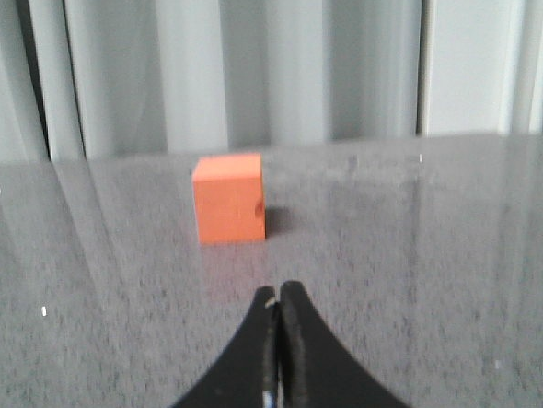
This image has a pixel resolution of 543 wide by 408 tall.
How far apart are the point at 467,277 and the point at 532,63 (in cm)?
50.5

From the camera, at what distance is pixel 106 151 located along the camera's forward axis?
2.427 ft

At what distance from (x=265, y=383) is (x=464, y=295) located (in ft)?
0.876

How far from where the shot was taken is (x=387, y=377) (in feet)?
0.787

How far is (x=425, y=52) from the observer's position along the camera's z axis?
0.683 metres

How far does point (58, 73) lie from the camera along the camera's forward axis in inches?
27.12

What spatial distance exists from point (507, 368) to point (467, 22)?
574mm

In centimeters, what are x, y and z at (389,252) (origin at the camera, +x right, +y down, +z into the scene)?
(9.7, 4.0, 36.7)

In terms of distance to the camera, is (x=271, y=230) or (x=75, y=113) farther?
(x=75, y=113)

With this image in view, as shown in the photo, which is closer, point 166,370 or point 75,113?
point 166,370

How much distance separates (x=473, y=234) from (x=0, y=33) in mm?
691

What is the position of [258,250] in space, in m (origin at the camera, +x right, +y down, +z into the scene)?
(-0.012, 0.041, 0.391)

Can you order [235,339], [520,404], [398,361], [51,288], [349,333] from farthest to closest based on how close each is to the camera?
[51,288], [349,333], [398,361], [520,404], [235,339]

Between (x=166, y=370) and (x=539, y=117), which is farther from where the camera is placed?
(x=539, y=117)

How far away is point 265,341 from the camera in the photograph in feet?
0.281

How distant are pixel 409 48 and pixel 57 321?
60.0cm

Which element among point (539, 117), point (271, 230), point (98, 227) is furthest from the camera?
point (539, 117)

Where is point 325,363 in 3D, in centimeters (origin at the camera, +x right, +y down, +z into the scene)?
(0.9, 2.7, 7.7)

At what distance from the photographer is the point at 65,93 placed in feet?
2.305

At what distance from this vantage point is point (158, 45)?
0.687 metres

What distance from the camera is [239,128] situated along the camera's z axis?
73.5cm

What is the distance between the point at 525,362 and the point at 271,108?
553 mm

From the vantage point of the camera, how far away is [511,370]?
0.772 feet
